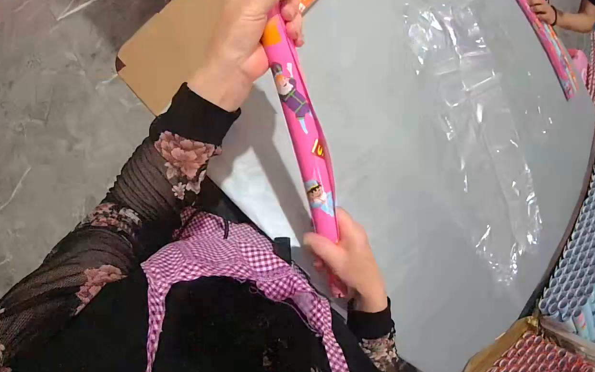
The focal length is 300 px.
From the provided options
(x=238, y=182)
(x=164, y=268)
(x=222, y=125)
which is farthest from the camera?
(x=238, y=182)

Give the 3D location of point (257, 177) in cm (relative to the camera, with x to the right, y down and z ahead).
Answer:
(-6.0, -1.3, 43.7)

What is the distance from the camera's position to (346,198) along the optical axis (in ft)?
1.557

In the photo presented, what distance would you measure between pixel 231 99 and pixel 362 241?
23.4 cm

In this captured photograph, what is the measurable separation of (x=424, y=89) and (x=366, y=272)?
322 mm

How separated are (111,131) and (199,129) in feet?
2.612

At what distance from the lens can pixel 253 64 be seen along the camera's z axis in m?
0.262

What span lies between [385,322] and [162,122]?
1.314ft

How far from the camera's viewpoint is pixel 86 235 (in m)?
0.205

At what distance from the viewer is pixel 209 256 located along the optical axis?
0.881 ft

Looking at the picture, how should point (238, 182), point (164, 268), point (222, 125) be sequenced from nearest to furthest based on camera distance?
1. point (164, 268)
2. point (222, 125)
3. point (238, 182)

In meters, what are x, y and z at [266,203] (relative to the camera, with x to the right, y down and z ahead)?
(-0.046, 0.026, 0.441)

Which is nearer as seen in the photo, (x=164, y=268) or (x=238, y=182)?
(x=164, y=268)

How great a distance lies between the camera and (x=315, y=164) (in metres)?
0.320

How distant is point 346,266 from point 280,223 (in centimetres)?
12.7

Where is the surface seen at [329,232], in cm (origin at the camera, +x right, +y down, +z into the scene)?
(3.9, 5.7, 36.0)

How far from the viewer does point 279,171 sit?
44.0cm

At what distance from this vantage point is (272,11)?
23.4 centimetres

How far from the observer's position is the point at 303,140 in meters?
0.303

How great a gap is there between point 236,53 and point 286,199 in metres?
0.251

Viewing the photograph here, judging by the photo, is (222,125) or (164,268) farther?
(222,125)

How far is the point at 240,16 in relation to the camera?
0.722 feet
